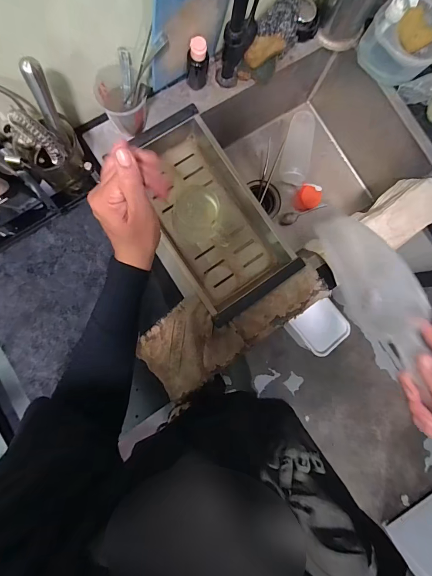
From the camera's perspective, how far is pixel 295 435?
1.554 ft

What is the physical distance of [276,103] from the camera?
77.7 cm

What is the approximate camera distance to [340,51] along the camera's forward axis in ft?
2.092

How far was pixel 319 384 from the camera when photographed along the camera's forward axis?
150.5cm

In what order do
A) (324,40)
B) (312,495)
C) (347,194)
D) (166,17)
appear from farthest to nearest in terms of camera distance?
(347,194)
(324,40)
(166,17)
(312,495)

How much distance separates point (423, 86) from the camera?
2.028 ft

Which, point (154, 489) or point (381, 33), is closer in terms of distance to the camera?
point (154, 489)

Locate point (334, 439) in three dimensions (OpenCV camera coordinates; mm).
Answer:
(557, 707, 1508)

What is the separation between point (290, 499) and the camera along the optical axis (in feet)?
1.105

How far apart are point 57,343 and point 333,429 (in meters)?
1.380

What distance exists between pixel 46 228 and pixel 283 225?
54.8 centimetres

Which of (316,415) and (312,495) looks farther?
(316,415)

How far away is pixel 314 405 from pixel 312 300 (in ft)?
3.581

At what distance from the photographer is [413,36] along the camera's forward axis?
1.853ft

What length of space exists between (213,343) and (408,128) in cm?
60.5

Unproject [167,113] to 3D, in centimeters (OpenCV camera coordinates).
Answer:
(-9.3, -33.6, 58.7)

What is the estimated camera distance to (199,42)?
0.503 m

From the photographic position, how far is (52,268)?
55.9 cm

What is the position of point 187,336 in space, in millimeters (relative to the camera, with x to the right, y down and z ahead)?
(-52, 87, 575)

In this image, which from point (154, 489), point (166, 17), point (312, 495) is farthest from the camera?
point (166, 17)

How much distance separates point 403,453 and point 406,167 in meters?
1.486

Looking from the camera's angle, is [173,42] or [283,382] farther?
[283,382]

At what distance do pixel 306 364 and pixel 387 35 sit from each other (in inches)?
49.75
